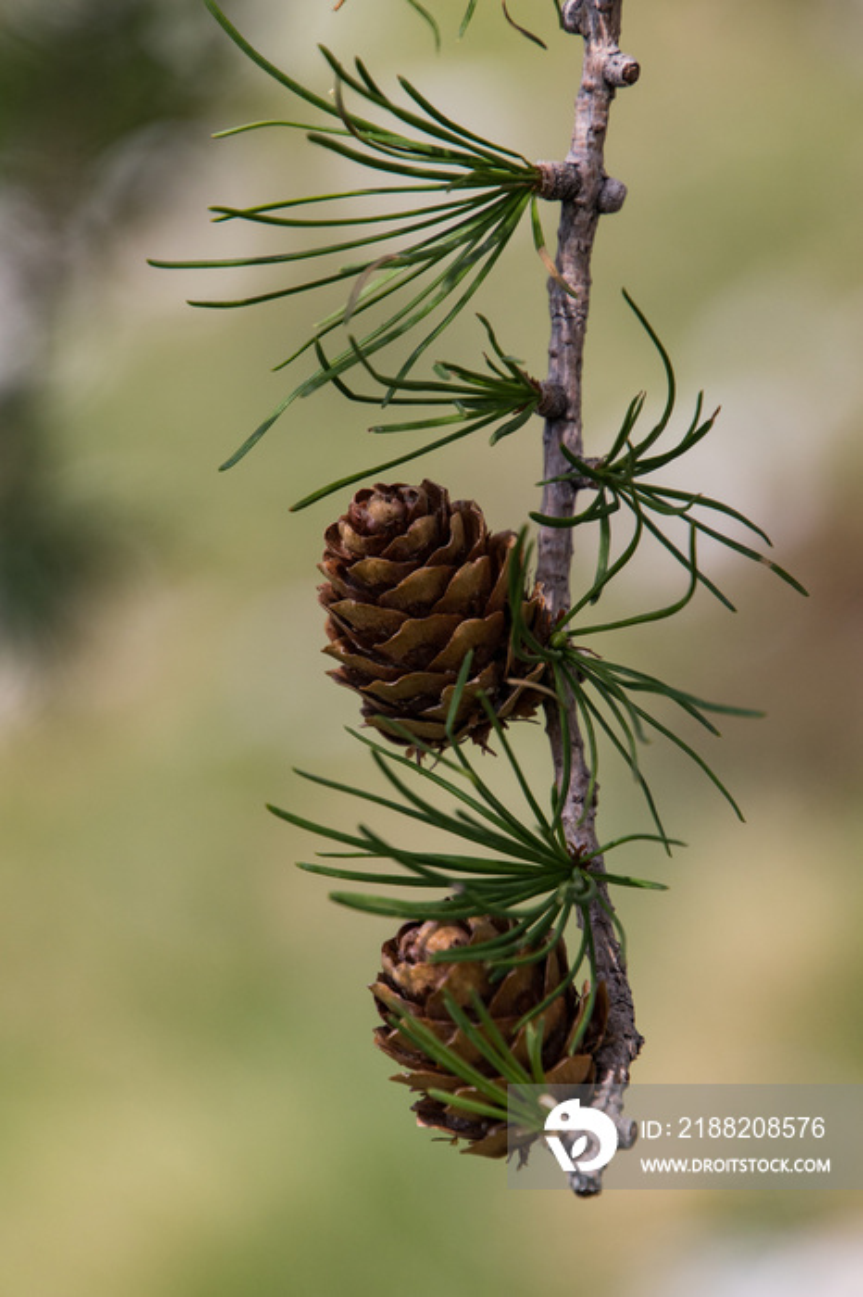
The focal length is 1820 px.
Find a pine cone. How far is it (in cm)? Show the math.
Pixel: (425, 612)
Edges: (376, 486), (476, 742)
Size in the image = √((476 − 376)² + (742 − 486)²) = 275 px
Real size ≈ 3.1 cm
Distance = focal length × real size / size in the image = 1820 × 3.1 / 275 = 20.5 cm
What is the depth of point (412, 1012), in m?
0.20
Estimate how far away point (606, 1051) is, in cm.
19.7
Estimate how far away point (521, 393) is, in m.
0.20
